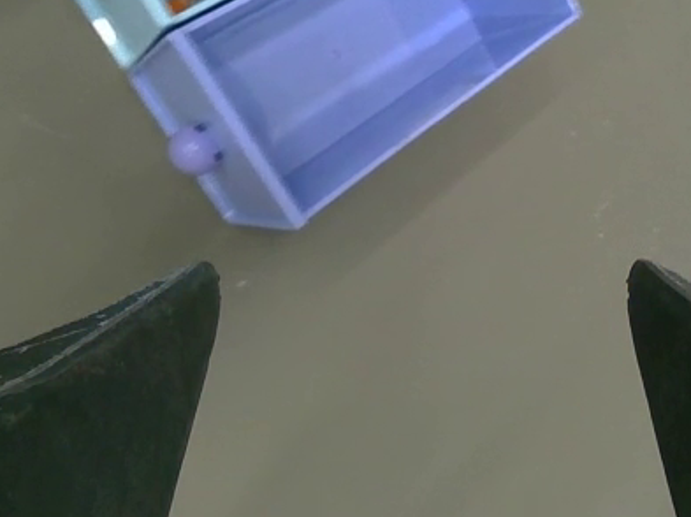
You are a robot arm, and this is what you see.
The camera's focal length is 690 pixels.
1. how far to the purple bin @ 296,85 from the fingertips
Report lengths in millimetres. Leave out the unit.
183
